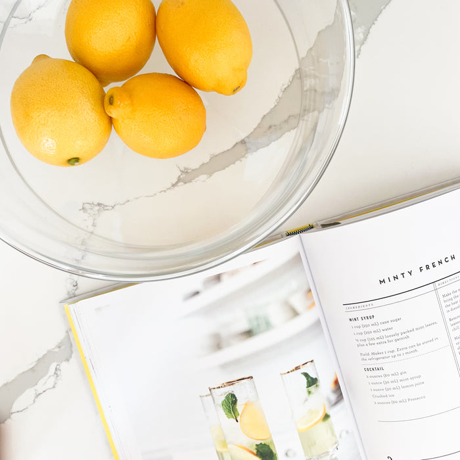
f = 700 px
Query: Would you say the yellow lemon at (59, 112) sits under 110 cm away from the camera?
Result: yes
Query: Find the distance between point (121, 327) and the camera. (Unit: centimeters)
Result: Approximately 60.2 cm.
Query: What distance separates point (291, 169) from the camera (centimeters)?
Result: It's 54.3 cm away.
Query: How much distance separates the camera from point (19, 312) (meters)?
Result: Close to 0.600 m.
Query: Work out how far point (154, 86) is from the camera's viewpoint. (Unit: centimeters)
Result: Approximately 48.4 cm.
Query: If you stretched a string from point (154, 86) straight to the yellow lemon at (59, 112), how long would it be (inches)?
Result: Roughly 2.6 in.
